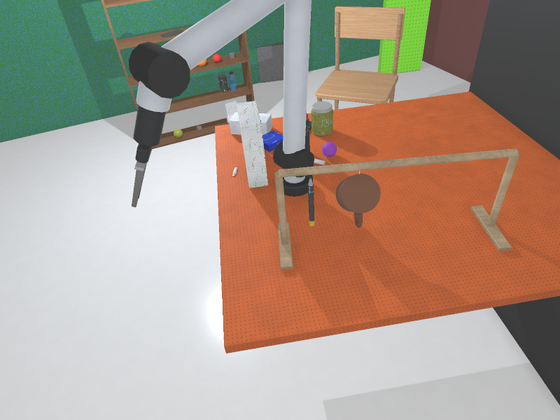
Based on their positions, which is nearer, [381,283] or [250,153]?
[381,283]

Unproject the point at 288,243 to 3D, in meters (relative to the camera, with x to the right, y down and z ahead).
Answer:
(0.020, 0.086, 1.017)

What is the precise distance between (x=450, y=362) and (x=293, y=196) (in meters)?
0.948

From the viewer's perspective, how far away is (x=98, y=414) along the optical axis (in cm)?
149.0

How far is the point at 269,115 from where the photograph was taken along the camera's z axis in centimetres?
148.4

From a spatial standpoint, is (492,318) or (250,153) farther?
(492,318)

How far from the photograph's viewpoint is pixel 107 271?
6.731 feet

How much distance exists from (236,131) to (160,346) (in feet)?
3.119

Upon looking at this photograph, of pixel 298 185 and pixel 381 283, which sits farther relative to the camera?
pixel 298 185

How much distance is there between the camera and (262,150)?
1.158m

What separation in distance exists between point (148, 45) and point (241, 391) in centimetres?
126.0

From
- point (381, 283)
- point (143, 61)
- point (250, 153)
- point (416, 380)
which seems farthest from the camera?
point (416, 380)

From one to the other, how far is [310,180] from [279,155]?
0.884ft

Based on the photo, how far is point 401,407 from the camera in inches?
56.18

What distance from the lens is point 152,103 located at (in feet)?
2.472

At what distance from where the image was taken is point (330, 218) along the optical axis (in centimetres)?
109.8

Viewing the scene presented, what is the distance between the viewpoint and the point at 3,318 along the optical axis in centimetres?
187.1

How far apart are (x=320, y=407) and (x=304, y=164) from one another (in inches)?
35.50

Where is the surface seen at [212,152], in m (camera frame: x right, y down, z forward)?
(-0.486, -0.411, 2.891)

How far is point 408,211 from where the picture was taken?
1099 millimetres

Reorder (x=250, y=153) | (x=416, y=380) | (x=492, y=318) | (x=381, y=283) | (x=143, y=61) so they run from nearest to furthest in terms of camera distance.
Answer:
(x=143, y=61) < (x=381, y=283) < (x=250, y=153) < (x=416, y=380) < (x=492, y=318)

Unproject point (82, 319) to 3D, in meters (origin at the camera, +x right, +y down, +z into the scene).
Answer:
(-0.902, 0.499, 1.831)

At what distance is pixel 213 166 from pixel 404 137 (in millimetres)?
1619
